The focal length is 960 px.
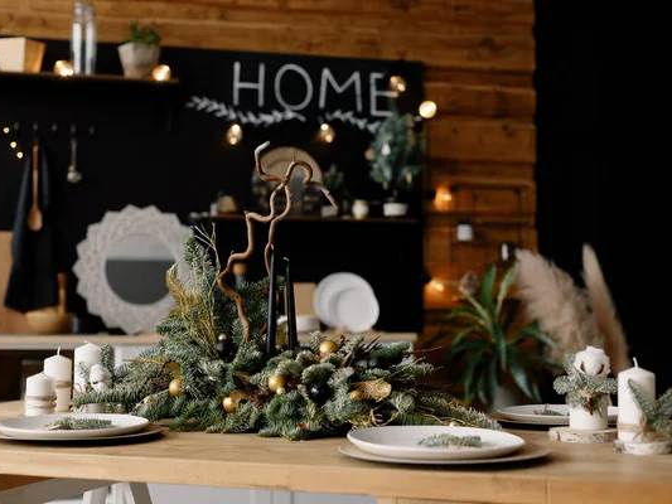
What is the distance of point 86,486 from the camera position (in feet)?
7.51

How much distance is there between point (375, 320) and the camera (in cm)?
519

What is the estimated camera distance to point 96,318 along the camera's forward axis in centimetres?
510

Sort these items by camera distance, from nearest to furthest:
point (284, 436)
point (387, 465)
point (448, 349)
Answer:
point (387, 465)
point (284, 436)
point (448, 349)

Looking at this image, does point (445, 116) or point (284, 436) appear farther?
point (445, 116)

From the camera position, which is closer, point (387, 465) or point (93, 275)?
point (387, 465)

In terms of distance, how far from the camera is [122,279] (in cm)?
517

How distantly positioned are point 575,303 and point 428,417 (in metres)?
3.37

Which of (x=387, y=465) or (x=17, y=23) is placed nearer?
(x=387, y=465)

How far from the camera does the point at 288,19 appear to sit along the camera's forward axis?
5.46 meters

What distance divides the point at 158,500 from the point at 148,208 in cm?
188

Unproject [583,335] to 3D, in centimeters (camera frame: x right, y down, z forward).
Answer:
(127, 43, 494)

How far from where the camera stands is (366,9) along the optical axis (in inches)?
218

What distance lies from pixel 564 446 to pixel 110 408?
3.08 ft

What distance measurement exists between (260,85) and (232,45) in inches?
10.6

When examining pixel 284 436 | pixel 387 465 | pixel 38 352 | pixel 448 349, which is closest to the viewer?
pixel 387 465

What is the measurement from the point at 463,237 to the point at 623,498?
160 inches

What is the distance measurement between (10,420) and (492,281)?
12.1 feet

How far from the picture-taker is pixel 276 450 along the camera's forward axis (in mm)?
1684

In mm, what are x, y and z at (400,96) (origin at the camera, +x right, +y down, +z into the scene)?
(368, -892, 5508)

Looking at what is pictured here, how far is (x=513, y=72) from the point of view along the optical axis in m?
5.73

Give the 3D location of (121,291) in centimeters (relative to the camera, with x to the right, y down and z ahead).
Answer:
(-115, 21, 516)

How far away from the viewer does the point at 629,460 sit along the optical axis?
5.19ft
